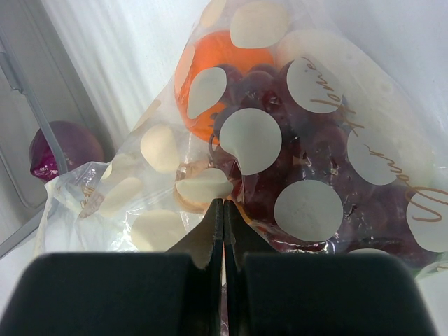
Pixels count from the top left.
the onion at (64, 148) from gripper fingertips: 6.3 in
